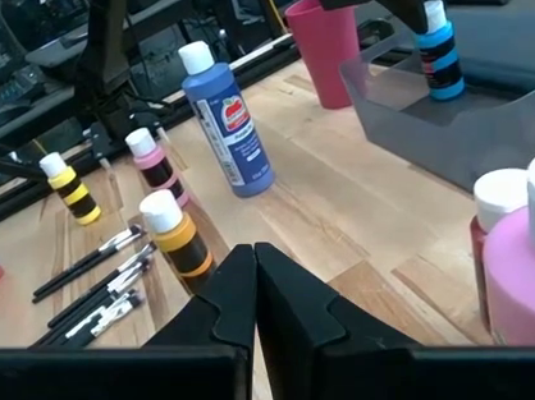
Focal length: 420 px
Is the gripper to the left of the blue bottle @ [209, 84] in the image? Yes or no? no
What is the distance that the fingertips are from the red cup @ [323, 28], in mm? around 430mm
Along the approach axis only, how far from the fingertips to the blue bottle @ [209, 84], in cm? around 29.8cm
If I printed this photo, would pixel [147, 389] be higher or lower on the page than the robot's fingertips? lower
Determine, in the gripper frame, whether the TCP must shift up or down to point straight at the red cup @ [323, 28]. up
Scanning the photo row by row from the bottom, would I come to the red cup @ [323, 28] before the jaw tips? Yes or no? no
